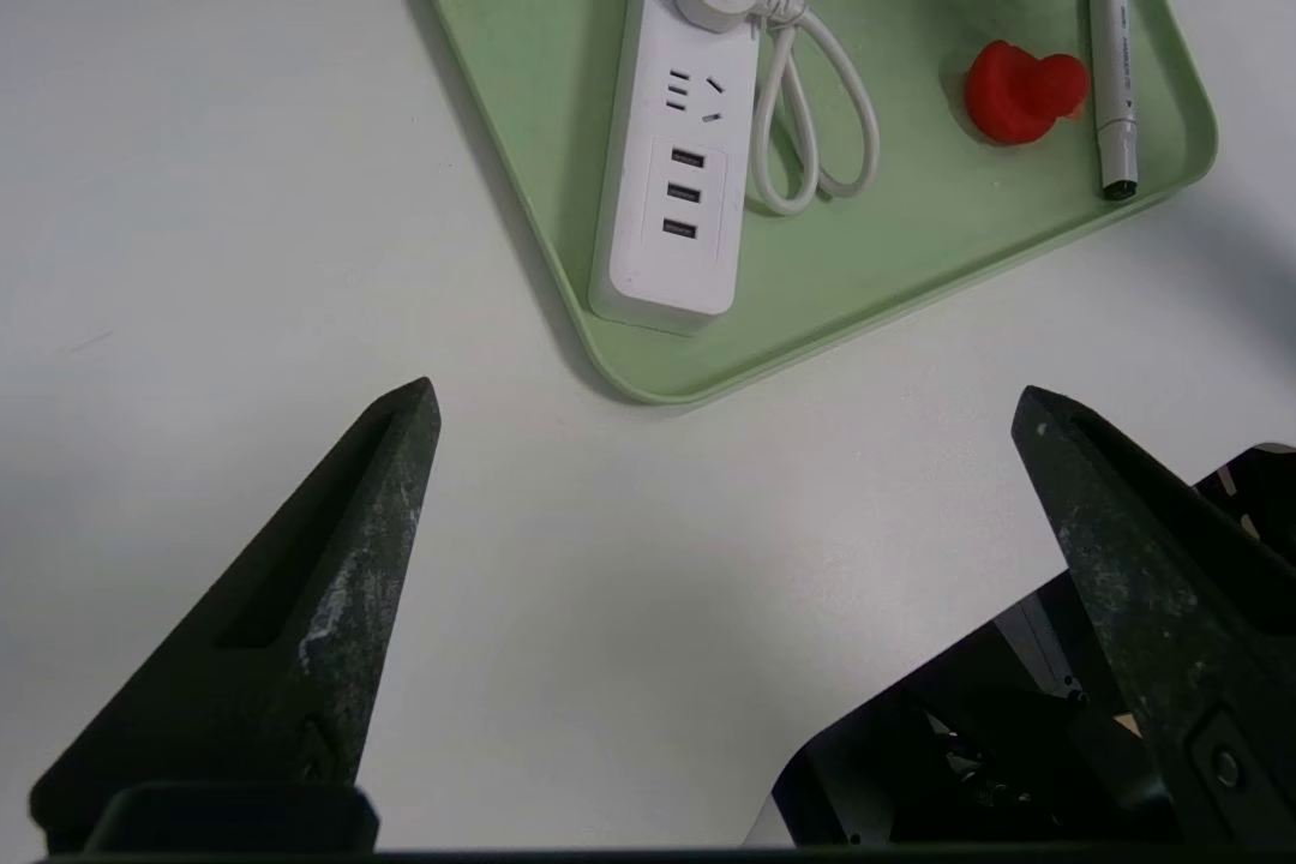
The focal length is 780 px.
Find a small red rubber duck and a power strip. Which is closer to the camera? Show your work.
Small red rubber duck: at (1030, 91), depth ≈ 34.8 cm
Power strip: at (677, 160), depth ≈ 28.2 cm
Compare the depths: 28.2 < 34.8
Closer: power strip
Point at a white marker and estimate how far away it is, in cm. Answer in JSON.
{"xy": [1115, 58], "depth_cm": 39.1}
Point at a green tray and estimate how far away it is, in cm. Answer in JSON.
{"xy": [971, 205], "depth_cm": 36.3}
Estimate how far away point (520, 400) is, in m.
0.287
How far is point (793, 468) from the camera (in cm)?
32.0
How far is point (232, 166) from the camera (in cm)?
26.5
